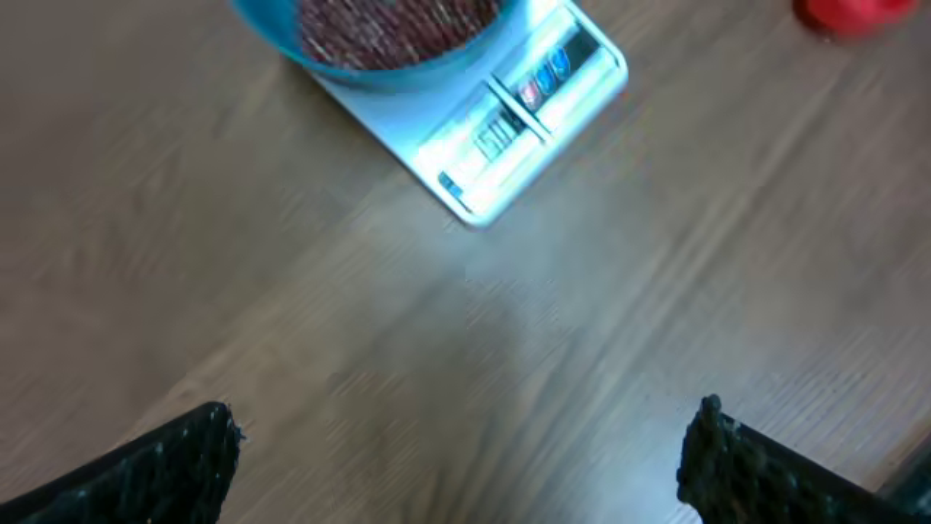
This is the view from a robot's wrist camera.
pointing at the scale @ (x=476, y=131): required horizontal and vertical move
5 mm to the right, 14 mm up
200 mm forward along the gripper axis — would that still leave it short of the scale @ (x=476, y=131)?
a. No b. Yes
b
